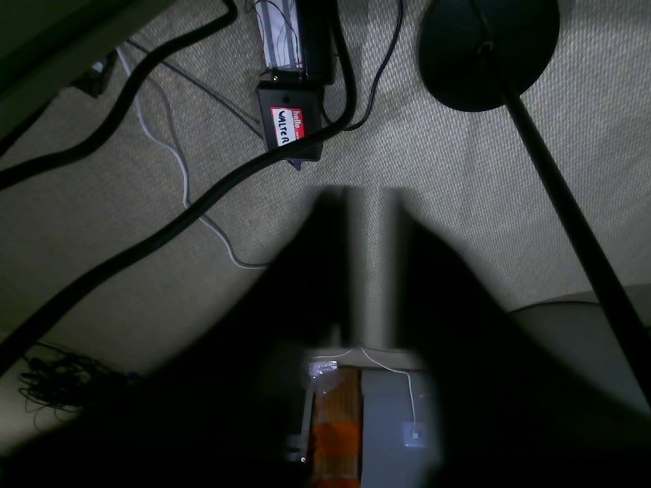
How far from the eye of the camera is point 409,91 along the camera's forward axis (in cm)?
58.8

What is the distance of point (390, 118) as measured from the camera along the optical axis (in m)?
0.626

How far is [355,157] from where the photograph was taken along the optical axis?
27.10 inches

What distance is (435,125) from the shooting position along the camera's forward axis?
24.59 inches
